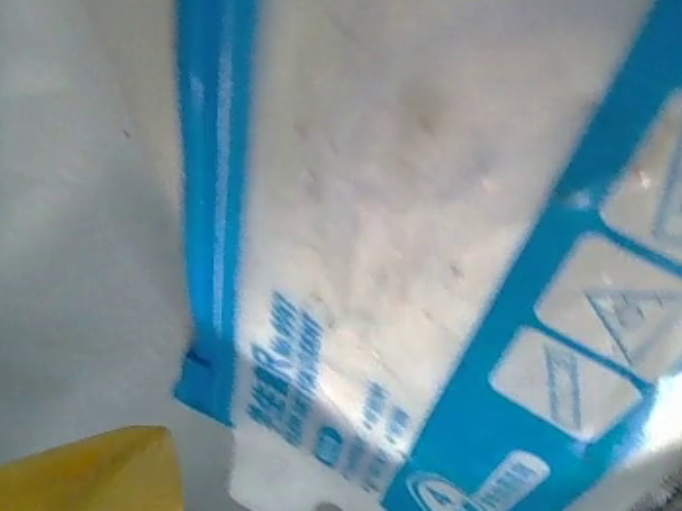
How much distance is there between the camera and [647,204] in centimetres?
7.4

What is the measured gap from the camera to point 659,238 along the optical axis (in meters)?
0.076

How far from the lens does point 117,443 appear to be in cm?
8.9

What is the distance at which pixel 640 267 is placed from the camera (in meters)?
0.079

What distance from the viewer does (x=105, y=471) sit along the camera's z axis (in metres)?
0.083

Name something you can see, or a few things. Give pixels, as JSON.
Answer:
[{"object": "blue-and-white packet", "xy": [457, 96]}]

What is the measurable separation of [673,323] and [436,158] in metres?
0.031

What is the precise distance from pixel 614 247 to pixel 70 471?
0.061 m

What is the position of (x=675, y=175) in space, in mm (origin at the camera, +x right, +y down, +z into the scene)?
(32, -8, 71)

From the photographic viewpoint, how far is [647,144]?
71 millimetres

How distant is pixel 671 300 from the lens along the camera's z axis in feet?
0.261

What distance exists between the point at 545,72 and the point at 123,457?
5.9cm

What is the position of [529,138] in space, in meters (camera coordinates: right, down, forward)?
(0.020, -0.012, 0.078)

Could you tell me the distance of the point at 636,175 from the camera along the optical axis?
2.89 inches
